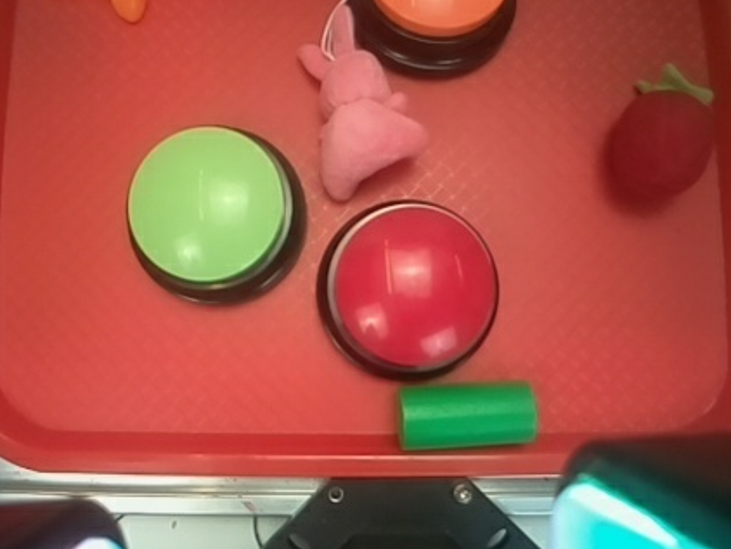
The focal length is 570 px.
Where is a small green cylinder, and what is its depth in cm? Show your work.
Pixel: (470, 414)
Edges: (401, 419), (538, 413)
Apparent size = sqrt((538 - 401)^2 + (419 - 413)^2) = 137 px
Physical size: about 6.4 cm
Distance = focal length * physical size / apparent size = 570 * 6.4 / 137 = 26.6 cm
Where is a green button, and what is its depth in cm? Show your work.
Pixel: (208, 206)
Edges: (129, 206), (291, 206)
Apparent size = 291 - 129 = 162 px
Physical size: about 7.2 cm
Distance = focal length * physical size / apparent size = 570 * 7.2 / 162 = 25.3 cm
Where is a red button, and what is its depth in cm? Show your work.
Pixel: (409, 283)
Edges: (326, 289), (498, 289)
Apparent size = 498 - 326 = 172 px
Physical size: about 7.8 cm
Distance = focal length * physical size / apparent size = 570 * 7.8 / 172 = 25.8 cm
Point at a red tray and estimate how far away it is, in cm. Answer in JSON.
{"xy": [51, 354], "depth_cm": 27.8}
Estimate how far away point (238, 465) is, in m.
0.265
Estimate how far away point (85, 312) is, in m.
0.279
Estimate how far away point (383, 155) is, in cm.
25.0
